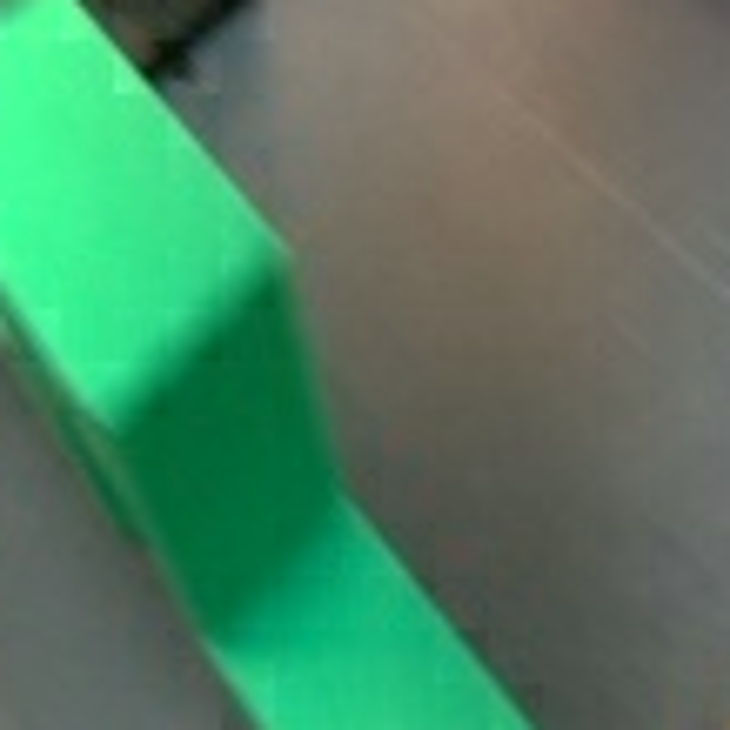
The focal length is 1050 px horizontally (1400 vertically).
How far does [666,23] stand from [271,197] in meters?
0.117

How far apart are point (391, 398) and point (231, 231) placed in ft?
0.354

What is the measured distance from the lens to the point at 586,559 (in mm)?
226

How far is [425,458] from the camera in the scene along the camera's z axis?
9.52 inches

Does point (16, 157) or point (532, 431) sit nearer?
point (16, 157)

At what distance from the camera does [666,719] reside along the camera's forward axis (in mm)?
209

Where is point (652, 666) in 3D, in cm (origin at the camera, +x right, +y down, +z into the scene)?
(6.0, 4.7, 21.4)

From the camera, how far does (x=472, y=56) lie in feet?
0.956

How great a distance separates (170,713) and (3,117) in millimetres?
105

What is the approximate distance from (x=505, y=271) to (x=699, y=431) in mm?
57

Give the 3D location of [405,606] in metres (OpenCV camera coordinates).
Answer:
(0.007, 0.031, 0.180)

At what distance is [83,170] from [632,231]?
5.92 inches

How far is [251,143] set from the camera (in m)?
0.289

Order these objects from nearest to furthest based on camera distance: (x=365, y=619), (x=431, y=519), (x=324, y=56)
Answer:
(x=365, y=619)
(x=431, y=519)
(x=324, y=56)

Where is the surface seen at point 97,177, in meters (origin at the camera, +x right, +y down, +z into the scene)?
(-0.037, -0.020, 0.154)

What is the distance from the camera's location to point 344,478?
243 millimetres

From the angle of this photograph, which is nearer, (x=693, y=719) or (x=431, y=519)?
(x=693, y=719)

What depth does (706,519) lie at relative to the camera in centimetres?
22.5

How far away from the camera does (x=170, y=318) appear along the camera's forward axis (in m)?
0.142

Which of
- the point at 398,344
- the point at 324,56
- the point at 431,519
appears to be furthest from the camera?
the point at 324,56

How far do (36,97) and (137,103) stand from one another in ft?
0.051

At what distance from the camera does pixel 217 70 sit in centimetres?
30.2
